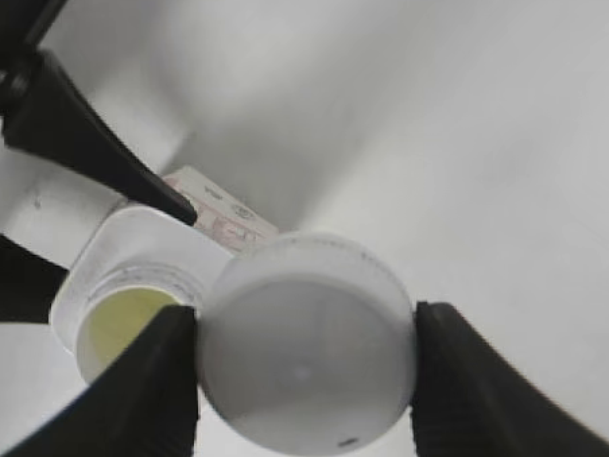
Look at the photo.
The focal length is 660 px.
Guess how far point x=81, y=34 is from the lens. about 11.1 inches
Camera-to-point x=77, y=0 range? about 11.0 inches
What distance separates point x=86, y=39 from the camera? about 11.1 inches
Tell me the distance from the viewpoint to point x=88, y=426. about 3.2 inches
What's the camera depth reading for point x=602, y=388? about 12.2 inches
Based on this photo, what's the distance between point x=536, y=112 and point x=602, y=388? about 5.2 inches
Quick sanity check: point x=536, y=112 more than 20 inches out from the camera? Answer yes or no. no
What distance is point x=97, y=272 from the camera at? about 7.8 inches
